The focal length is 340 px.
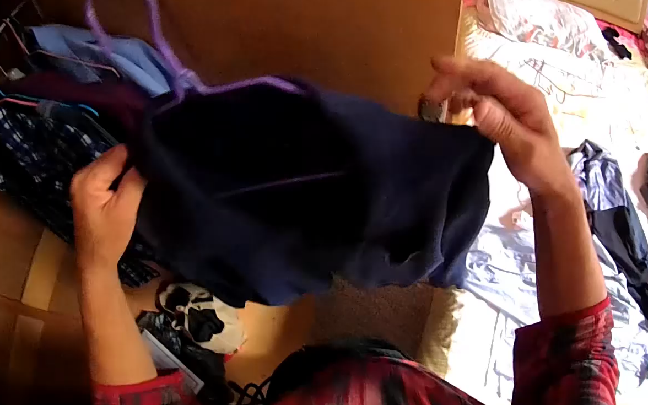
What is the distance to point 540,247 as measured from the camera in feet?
0.88

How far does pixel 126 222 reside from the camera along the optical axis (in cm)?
23.7

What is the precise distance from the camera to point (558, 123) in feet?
3.52

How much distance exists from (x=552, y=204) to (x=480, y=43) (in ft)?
4.47

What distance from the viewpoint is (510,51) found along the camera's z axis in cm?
124.4

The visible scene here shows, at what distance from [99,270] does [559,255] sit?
1.273ft

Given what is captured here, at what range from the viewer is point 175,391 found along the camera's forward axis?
31.8 centimetres

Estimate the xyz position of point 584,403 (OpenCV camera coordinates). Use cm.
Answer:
(22.4, 17.2, 18.5)

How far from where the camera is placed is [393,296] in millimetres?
1317

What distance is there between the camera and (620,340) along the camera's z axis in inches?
25.65

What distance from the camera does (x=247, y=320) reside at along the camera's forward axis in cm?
126.0

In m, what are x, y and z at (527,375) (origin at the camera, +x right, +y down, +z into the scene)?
(0.218, 0.185, 0.279)

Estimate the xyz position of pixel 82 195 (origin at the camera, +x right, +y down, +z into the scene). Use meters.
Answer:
(-0.184, -0.006, 0.209)

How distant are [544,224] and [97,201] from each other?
370 millimetres

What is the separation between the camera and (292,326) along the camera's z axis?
126.7 cm
